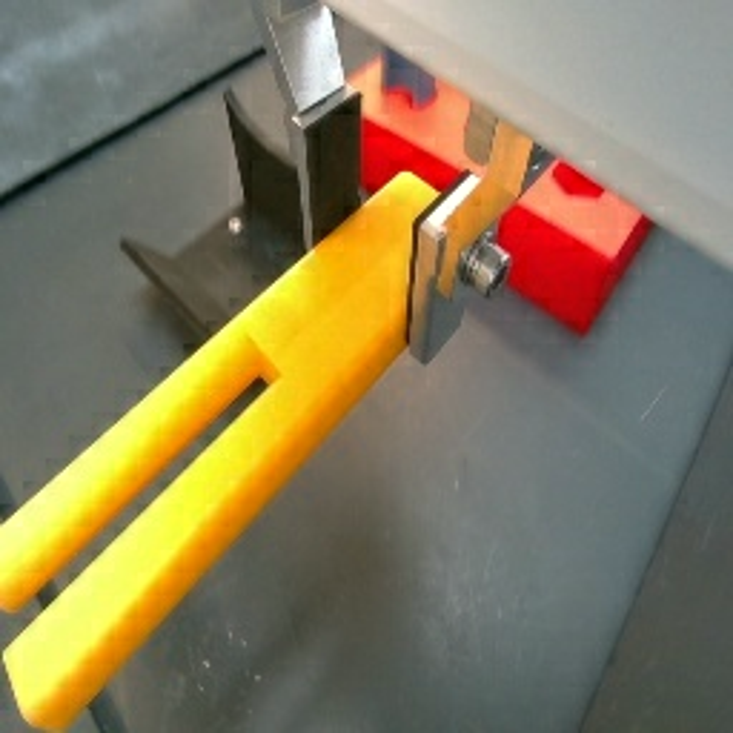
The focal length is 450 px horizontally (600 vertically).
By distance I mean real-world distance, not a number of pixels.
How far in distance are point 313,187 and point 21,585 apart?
0.119 metres

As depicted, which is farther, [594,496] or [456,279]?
[594,496]

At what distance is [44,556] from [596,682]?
0.692ft

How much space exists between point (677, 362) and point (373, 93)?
25.7cm

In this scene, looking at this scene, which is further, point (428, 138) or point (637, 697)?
point (428, 138)

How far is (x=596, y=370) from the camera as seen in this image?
0.894 ft

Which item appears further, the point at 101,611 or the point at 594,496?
the point at 594,496

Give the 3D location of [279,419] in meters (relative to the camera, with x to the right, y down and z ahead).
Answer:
(-0.022, 0.011, 0.126)

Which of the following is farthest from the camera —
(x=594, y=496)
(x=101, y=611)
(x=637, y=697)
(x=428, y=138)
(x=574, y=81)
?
(x=428, y=138)

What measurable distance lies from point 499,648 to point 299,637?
9.1 centimetres

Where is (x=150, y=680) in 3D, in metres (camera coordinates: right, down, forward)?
(-0.094, 0.106, 0.200)

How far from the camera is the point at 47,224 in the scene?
371mm

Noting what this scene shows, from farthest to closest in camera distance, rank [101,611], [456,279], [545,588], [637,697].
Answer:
1. [545,588]
2. [637,697]
3. [456,279]
4. [101,611]

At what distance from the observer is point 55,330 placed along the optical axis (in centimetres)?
31.0

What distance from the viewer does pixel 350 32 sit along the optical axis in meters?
0.530

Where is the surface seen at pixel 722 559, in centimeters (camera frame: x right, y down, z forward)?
(15.4, 6.1, 18.7)

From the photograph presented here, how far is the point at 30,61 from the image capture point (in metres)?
0.400

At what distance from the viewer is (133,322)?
1.019ft

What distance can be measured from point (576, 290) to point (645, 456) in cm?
8.2

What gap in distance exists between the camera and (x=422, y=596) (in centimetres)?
21.2

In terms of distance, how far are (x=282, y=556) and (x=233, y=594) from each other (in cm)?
2.6

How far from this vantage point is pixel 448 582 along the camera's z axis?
0.705ft

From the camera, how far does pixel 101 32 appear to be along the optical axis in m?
0.429
